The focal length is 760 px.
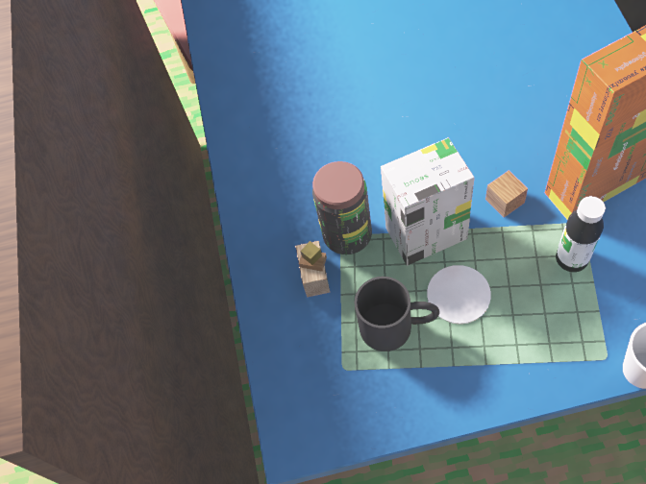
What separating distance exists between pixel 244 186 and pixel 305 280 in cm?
21.4

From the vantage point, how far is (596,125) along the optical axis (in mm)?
880

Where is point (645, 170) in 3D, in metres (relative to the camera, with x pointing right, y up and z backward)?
(0.449, 0.100, -1.058)

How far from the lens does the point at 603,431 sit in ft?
5.578

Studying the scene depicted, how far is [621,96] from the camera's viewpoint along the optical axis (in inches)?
32.79

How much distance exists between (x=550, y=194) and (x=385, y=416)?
392 millimetres

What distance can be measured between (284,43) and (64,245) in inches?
23.87

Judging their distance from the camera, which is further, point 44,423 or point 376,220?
point 376,220

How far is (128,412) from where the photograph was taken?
899 mm

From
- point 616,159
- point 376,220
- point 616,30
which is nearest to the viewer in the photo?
point 616,159

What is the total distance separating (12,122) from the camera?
0.763m

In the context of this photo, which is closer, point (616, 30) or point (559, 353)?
point (559, 353)

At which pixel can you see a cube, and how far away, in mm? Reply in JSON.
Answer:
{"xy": [506, 193], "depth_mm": 1054}

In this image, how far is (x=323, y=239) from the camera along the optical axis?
108.5 cm

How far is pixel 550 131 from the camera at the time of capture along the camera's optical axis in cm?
114.0

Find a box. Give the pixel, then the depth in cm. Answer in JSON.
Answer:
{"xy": [427, 201], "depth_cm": 92.9}

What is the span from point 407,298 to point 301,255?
15.9 centimetres

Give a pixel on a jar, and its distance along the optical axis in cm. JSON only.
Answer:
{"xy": [342, 207], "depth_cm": 96.5}

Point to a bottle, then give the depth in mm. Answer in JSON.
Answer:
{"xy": [581, 235], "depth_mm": 944}

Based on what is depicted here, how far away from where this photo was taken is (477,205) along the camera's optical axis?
109.5cm

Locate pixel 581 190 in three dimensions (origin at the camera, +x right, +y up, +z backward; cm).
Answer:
(33.8, 6.7, -99.5)
